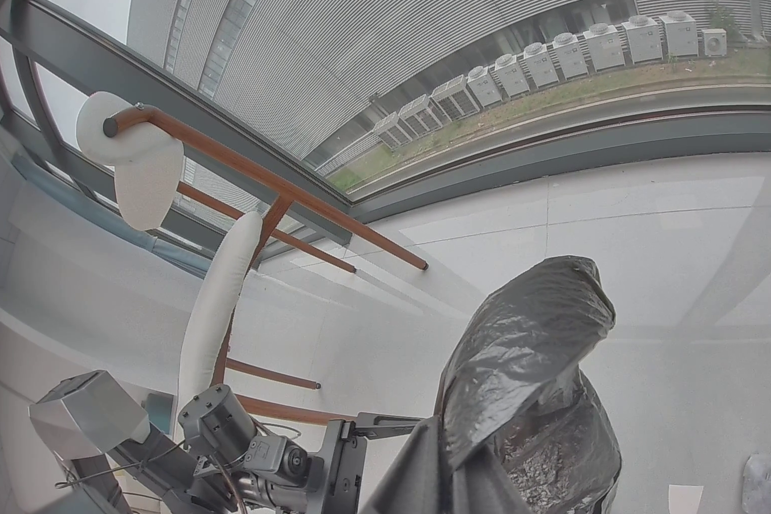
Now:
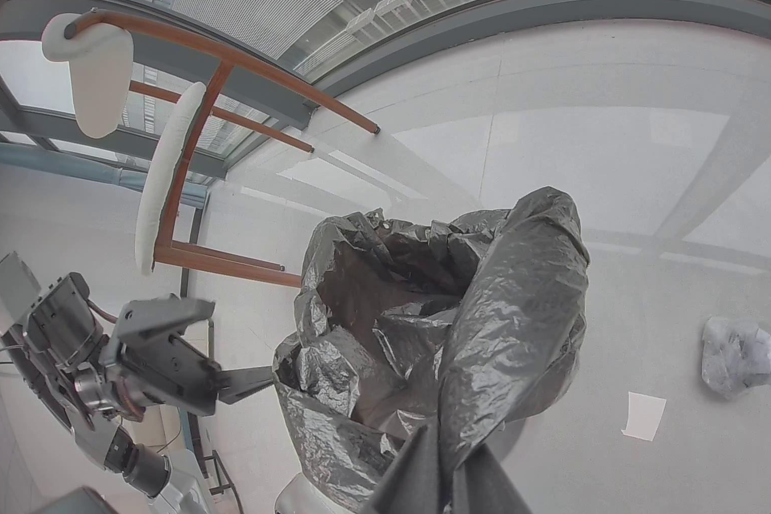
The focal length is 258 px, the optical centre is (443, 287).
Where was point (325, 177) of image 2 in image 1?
[370, 303]
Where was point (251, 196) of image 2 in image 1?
[286, 297]
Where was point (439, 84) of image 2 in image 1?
[487, 227]
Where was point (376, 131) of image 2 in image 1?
[424, 267]
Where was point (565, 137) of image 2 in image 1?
[618, 296]
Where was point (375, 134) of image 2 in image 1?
[423, 270]
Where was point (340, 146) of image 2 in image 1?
[385, 266]
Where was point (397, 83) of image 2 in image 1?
[444, 218]
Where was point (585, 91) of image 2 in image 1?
[633, 246]
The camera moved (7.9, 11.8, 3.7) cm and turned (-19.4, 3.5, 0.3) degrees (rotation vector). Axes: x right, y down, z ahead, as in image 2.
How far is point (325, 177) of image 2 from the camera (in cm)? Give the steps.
In image 1: (370, 303)
Lens distortion: too large to triangulate
Depth by eye ≈ 69.7 cm
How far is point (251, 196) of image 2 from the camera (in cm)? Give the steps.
In image 1: (286, 297)
Lens distortion: too large to triangulate
Depth by eye ≈ 108.4 cm
